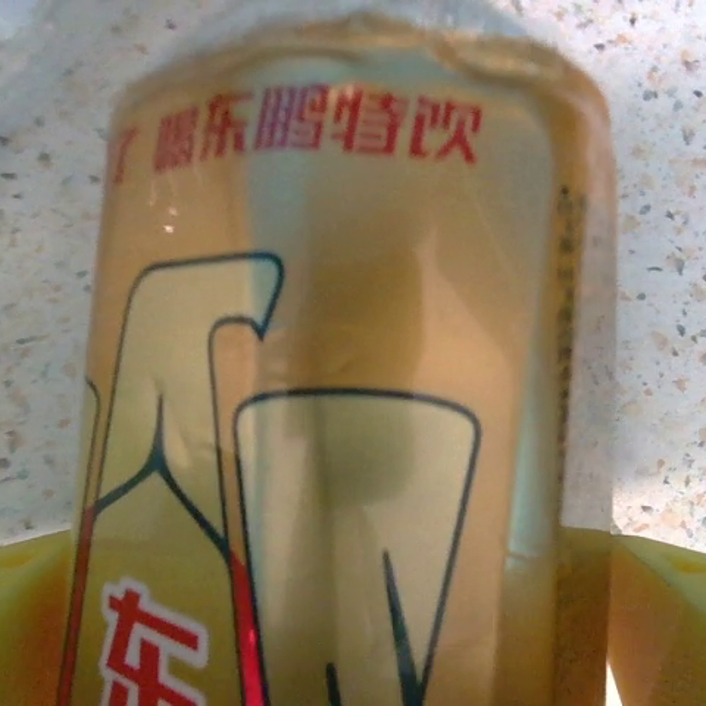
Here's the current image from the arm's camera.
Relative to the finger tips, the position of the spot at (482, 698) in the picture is lower.
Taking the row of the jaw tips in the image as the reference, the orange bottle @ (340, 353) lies above it.
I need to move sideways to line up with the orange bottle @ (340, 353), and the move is 0.1 centimeters left.
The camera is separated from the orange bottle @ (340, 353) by 6.3 centimeters.
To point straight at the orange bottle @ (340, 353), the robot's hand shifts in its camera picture up.
